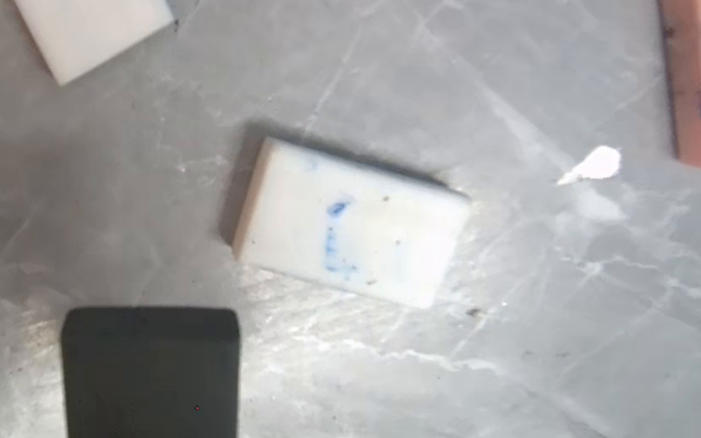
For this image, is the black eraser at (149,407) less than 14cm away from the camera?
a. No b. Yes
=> b
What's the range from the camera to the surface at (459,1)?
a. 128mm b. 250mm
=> a
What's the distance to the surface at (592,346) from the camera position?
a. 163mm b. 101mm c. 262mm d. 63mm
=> a
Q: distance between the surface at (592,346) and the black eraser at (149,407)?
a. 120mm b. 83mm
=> a
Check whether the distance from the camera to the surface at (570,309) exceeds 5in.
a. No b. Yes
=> b
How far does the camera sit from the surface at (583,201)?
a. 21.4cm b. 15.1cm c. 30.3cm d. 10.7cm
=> b
